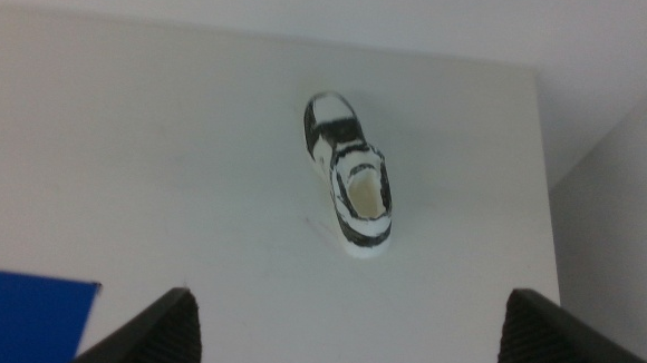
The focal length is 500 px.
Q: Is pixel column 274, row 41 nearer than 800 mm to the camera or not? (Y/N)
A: Y
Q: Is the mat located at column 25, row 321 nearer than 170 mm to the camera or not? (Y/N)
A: N
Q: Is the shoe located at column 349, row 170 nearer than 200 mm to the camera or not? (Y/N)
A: N
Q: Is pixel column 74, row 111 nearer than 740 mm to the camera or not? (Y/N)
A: Y
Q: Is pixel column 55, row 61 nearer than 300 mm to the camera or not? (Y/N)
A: N
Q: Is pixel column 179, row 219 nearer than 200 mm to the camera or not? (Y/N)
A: N
